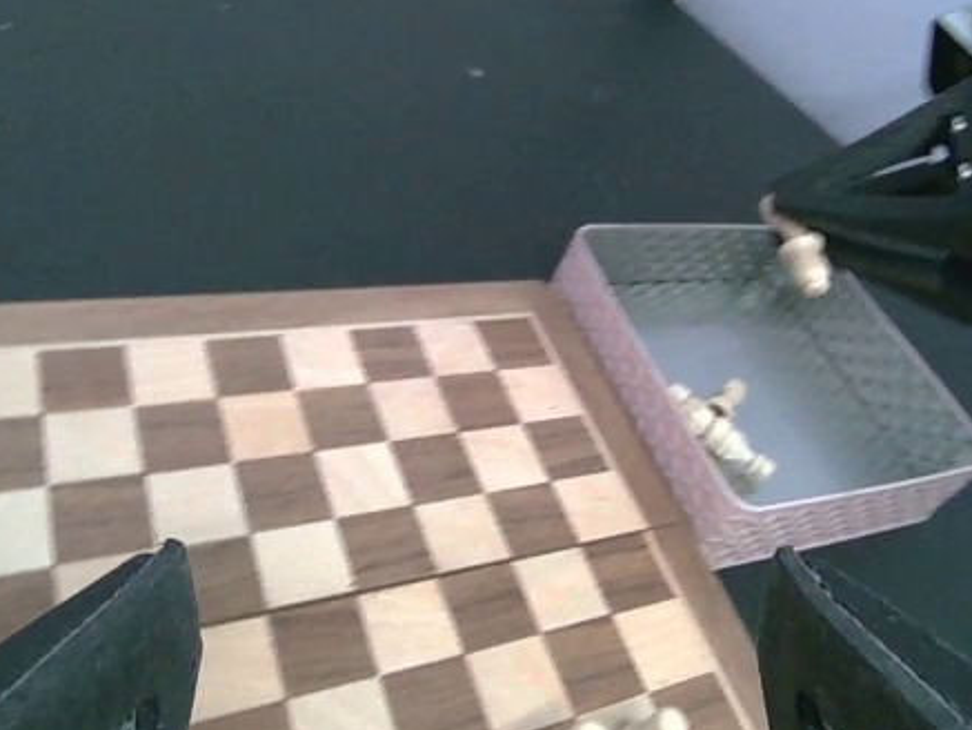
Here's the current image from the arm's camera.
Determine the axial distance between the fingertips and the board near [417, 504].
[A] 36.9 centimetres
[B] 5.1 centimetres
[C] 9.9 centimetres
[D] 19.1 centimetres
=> D
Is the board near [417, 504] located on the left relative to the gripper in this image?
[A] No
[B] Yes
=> B
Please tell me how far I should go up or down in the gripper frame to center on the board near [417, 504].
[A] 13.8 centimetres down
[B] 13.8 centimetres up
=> A
